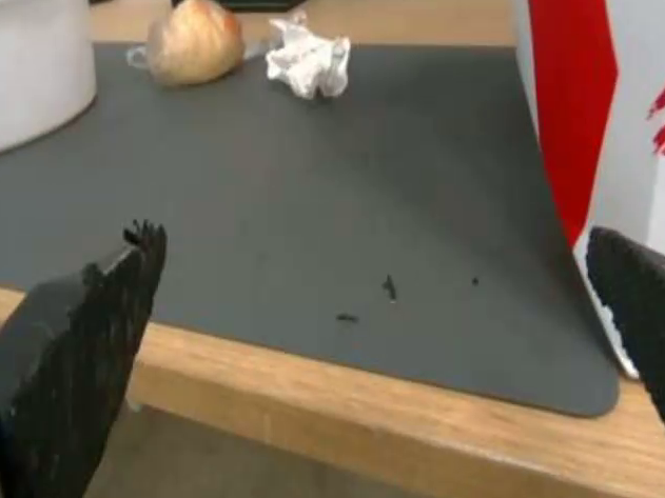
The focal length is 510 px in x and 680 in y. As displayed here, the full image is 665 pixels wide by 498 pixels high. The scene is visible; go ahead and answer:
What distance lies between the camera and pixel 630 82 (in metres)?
0.175

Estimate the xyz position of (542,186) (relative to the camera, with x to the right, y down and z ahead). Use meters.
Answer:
(0.124, -0.027, 0.302)

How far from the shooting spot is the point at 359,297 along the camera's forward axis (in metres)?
0.245

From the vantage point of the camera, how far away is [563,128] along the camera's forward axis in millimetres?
214

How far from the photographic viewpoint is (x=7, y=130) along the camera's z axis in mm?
409

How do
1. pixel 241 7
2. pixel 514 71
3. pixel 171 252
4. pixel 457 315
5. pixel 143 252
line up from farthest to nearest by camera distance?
pixel 241 7
pixel 514 71
pixel 171 252
pixel 457 315
pixel 143 252

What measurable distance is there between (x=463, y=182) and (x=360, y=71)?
0.211 metres

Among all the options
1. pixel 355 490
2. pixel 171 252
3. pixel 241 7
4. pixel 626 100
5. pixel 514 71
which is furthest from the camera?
pixel 355 490

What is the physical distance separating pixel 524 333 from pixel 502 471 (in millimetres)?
55

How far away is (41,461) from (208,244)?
0.719 ft

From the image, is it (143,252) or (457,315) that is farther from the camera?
(457,315)

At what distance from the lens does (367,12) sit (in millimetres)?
703

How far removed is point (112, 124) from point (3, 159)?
8.6 centimetres

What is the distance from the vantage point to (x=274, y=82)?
1.633ft

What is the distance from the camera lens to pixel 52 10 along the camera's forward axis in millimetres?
410

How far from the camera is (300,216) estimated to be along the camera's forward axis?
305 mm

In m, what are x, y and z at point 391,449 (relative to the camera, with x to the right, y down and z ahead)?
(0.022, 0.056, 0.191)

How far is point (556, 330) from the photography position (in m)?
0.216

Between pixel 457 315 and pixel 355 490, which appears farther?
pixel 355 490

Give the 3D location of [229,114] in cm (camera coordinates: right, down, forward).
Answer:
(-9.0, -8.7, 44.5)

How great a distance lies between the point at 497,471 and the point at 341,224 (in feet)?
0.472

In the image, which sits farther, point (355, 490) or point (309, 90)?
point (355, 490)

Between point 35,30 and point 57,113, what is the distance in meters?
0.057
